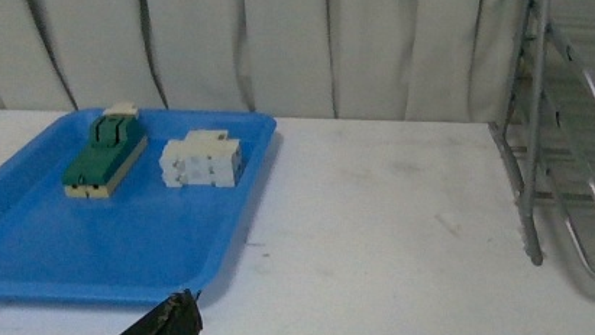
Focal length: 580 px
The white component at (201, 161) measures 8.0 centimetres across.
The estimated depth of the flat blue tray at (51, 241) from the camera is 53.1 centimetres.
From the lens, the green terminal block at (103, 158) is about 59.9 centimetres away.
